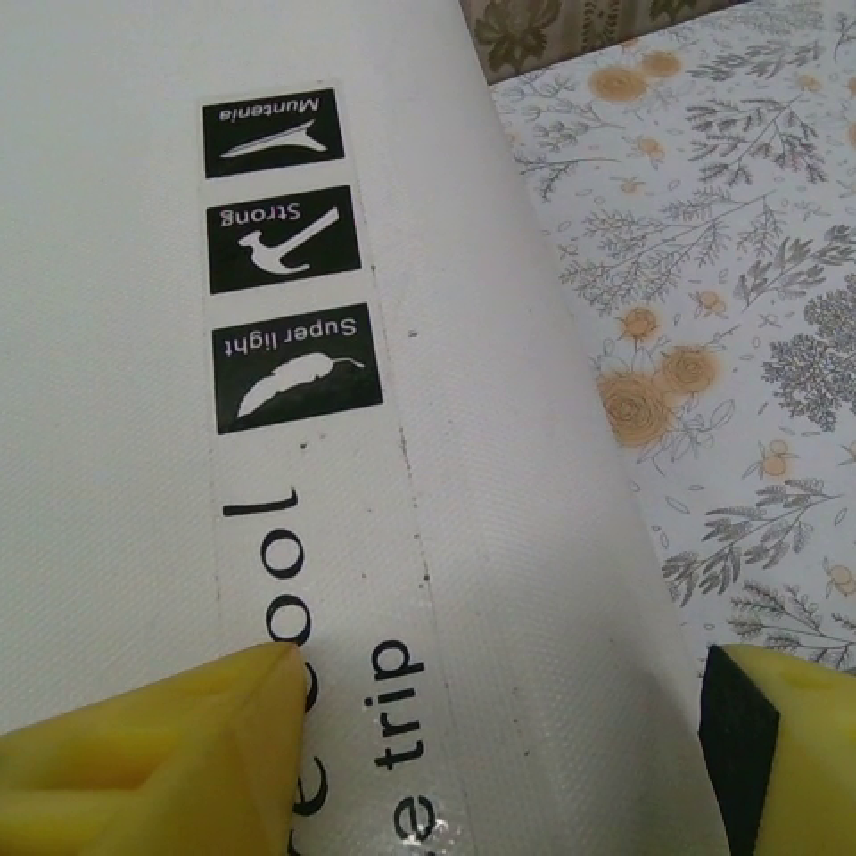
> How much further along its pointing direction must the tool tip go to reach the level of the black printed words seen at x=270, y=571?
about 0.7 cm
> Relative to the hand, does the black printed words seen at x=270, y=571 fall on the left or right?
left
